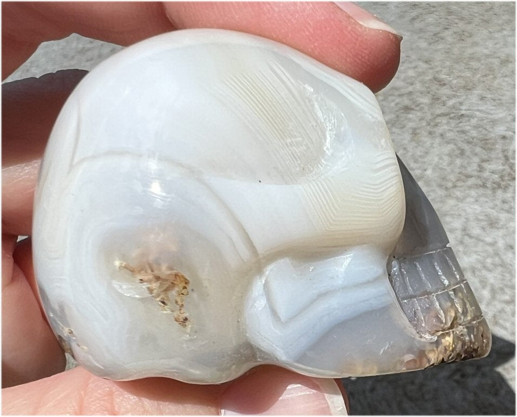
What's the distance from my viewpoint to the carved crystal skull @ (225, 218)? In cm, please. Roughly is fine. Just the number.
10

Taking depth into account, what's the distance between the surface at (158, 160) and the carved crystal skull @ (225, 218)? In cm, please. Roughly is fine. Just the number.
1

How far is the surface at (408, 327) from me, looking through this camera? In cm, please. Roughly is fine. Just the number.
11

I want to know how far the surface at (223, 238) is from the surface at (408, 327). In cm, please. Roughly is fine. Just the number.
3

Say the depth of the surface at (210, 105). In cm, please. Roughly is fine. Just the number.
10

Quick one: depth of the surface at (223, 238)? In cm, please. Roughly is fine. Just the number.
10

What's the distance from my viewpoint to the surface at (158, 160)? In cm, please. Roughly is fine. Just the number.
10

